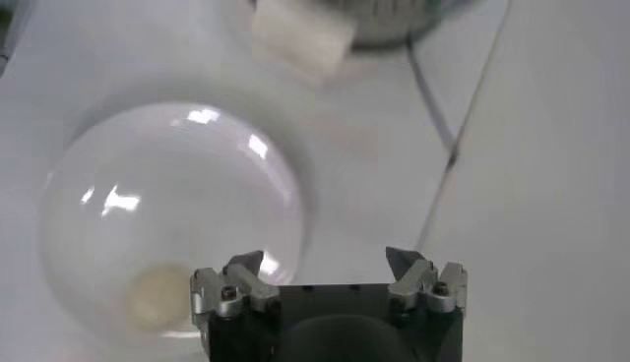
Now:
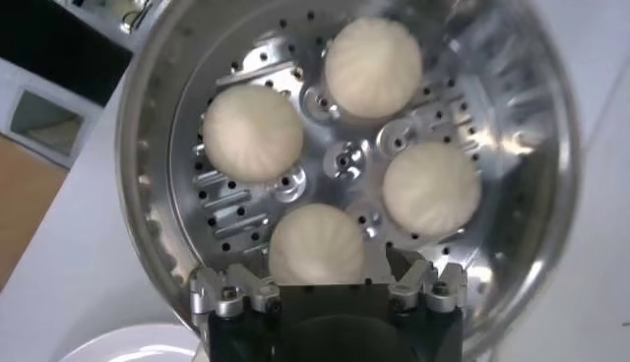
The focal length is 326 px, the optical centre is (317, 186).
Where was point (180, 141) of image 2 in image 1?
out of view
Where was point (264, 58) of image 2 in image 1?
out of view
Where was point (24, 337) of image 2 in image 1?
[29, 132]
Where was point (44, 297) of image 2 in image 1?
[45, 92]
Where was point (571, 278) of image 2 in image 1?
[509, 91]
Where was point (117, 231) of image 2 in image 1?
[117, 28]
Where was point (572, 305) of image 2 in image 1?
[510, 112]
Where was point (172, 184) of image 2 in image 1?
out of view
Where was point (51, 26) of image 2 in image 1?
out of view
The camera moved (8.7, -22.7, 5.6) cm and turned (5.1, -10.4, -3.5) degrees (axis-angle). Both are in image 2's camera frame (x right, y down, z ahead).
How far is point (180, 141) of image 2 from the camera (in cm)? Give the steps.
In image 1: out of view, so can't triangulate
Depth ≈ 25.5 cm
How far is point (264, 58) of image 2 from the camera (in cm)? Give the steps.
In image 1: out of view, so can't triangulate
Depth ≈ 27.0 cm
